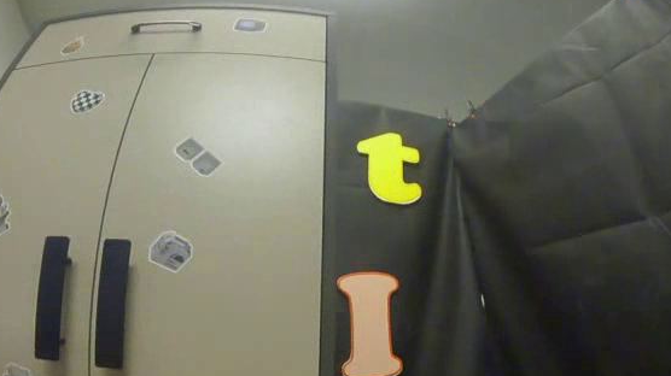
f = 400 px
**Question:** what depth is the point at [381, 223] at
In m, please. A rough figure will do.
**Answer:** Roughly 1.13 m

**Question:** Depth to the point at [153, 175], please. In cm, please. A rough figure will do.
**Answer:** Roughly 43 cm

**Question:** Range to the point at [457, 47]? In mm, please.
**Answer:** Roughly 1513 mm

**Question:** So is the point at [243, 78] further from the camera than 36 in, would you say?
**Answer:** No

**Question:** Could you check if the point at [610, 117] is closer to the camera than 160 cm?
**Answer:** Yes

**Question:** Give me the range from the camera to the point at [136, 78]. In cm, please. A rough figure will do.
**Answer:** Roughly 50 cm

